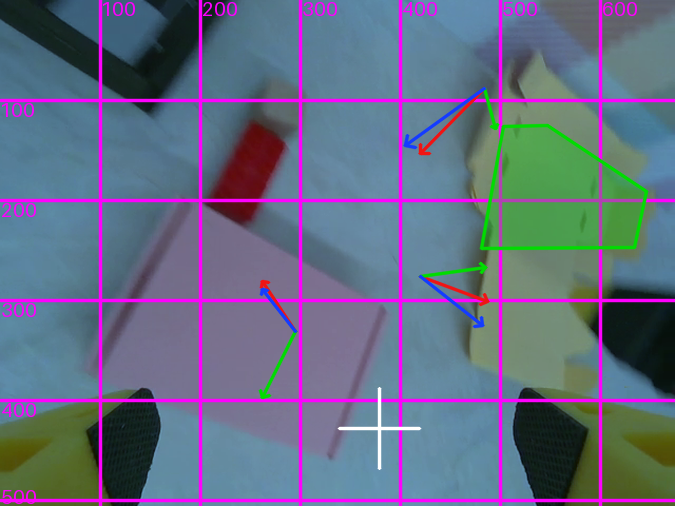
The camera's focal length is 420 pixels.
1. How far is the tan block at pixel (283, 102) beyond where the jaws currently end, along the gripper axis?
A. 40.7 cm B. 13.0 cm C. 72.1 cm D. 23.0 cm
D.
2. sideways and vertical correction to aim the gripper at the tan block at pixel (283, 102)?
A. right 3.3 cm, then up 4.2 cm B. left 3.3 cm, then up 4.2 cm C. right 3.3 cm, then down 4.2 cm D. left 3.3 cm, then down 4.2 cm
B.
